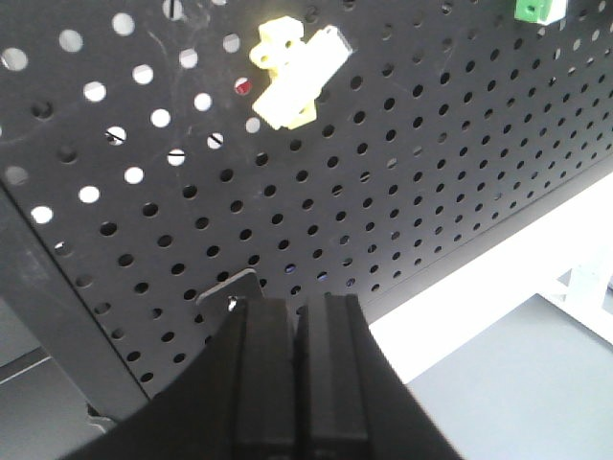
The camera's distance to the spot at pixel (x=28, y=16) comes out to 132 mm.
As the crow flies, the spot at pixel (x=123, y=276) to the spot at pixel (x=204, y=277) is 35 mm.
The spot at pixel (x=189, y=326) lies at roughly 215 mm from the camera.
Going straight from the spot at pixel (x=359, y=191) to the spot at pixel (x=542, y=22) covers 110 mm.
The spot at pixel (x=123, y=276) lies at roughly 186 mm from the camera.
The camera's distance to the spot at pixel (x=542, y=22) comes out to 212 mm.
